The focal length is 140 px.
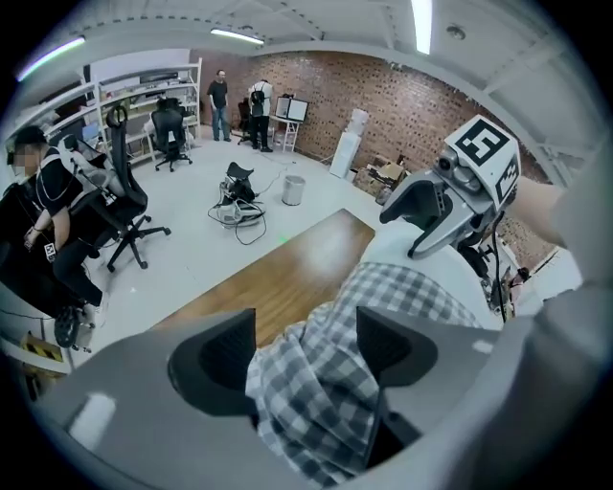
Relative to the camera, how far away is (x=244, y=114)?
2251 millimetres

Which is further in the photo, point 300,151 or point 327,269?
point 300,151

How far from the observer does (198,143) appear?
237.8cm

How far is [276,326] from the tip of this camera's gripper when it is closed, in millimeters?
185

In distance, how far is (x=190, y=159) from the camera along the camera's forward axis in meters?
1.778

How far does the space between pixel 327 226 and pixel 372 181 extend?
2.296 metres

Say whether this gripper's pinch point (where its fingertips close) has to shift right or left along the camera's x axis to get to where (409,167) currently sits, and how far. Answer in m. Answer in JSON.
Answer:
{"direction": "right", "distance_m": 1.790}

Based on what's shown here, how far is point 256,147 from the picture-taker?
2.602 metres

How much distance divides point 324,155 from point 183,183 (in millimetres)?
2521

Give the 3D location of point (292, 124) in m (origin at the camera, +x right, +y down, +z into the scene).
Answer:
(-0.268, -2.352, 2.517)

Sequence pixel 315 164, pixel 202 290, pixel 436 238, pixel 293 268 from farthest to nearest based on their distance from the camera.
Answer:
pixel 315 164, pixel 202 290, pixel 293 268, pixel 436 238

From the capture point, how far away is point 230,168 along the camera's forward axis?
131.9cm

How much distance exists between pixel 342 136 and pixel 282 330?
272.8 cm

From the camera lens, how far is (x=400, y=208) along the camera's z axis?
0.668 feet

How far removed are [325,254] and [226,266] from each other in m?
0.904

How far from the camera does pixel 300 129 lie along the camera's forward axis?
2.647m

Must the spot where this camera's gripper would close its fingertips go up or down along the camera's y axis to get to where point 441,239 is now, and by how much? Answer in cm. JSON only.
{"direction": "up", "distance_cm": 5.3}

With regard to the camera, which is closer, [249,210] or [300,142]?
[249,210]

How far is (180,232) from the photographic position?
1056 millimetres

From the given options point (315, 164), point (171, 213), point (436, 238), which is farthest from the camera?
point (315, 164)

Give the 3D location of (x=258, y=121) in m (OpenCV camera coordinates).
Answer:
(-0.920, -2.299, 2.279)

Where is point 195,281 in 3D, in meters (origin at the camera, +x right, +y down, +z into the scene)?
(-0.771, 0.297, 0.860)

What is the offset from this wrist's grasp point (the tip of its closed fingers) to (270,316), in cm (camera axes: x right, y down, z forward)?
(-7.5, 9.3, 14.5)

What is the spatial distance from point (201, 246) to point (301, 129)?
2.961 meters

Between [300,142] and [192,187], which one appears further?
[300,142]

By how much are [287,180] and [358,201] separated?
119.5 centimetres

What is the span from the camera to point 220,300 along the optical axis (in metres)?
0.246
